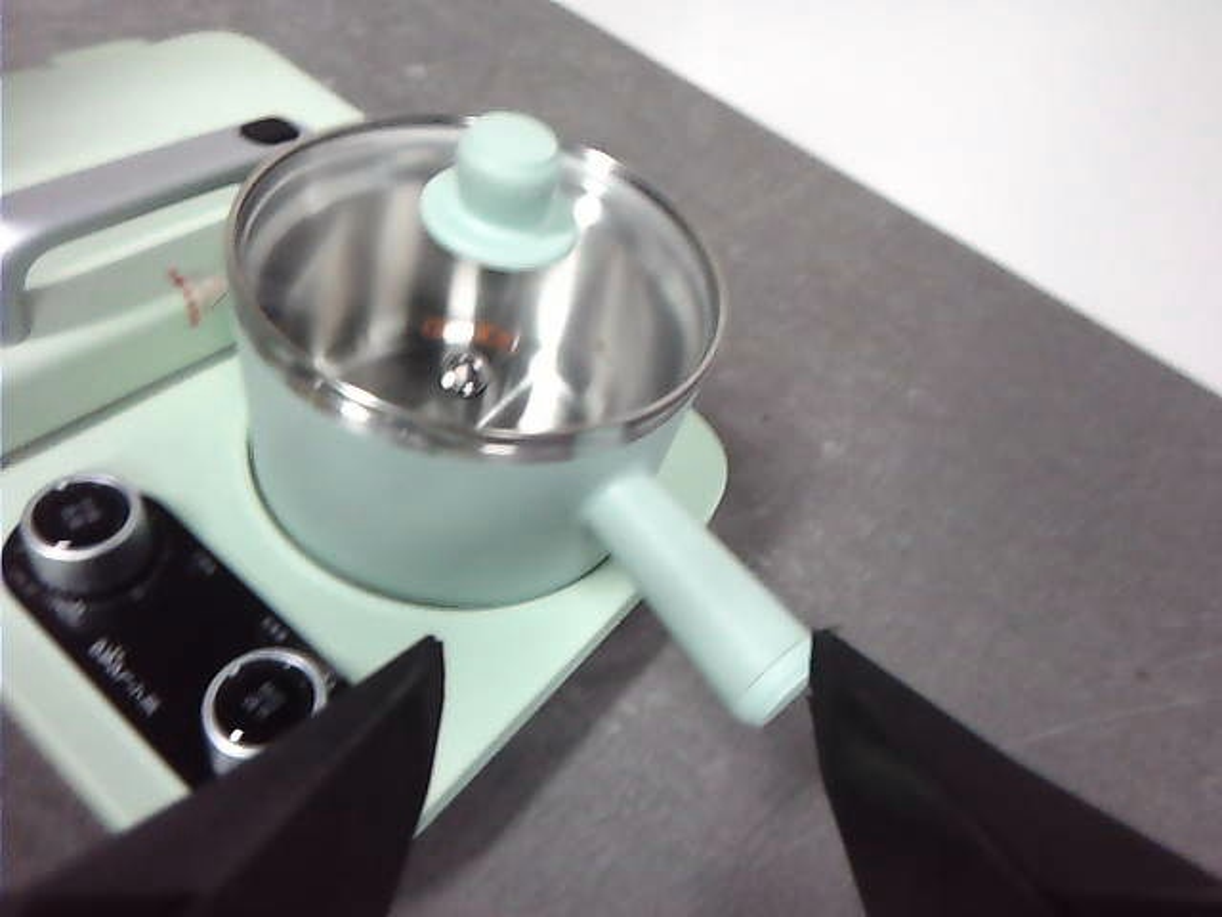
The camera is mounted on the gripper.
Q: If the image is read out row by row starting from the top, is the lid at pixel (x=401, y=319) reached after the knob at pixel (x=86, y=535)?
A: no
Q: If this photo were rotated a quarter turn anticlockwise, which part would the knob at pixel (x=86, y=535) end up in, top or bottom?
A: bottom
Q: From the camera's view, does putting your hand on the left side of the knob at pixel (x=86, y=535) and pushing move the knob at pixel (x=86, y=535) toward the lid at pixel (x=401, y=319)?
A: yes
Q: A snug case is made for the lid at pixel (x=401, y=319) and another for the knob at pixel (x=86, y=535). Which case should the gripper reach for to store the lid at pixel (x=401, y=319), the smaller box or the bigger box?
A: the bigger box
